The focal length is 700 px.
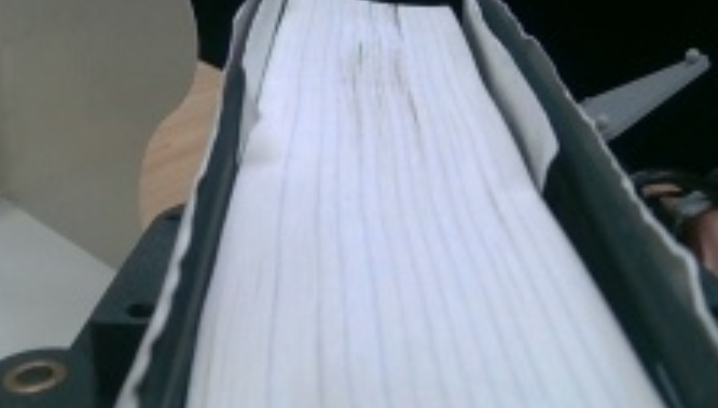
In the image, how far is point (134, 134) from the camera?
0.310 metres

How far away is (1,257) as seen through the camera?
0.342 metres

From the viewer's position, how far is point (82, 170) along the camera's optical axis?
33.7 cm

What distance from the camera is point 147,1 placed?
10.89 inches

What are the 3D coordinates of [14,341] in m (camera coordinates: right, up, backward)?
(-0.152, -0.061, -0.299)

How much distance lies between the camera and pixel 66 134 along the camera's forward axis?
33.3cm

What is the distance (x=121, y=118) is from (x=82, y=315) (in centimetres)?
9.5

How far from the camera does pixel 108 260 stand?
1.158 ft

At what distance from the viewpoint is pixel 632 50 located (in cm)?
70.8

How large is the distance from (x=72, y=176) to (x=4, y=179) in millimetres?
61

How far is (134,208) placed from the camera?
32.9 centimetres

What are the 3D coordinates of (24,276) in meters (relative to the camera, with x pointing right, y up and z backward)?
(-0.165, -0.036, -0.334)

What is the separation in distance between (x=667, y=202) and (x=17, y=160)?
318mm

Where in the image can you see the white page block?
(392, 309)
